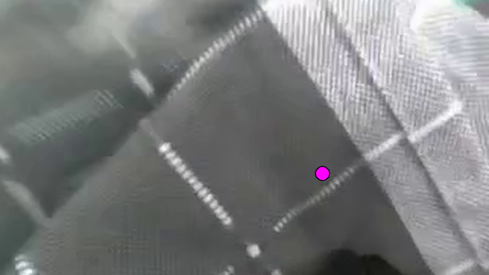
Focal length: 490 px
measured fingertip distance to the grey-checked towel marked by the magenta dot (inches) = 1.1
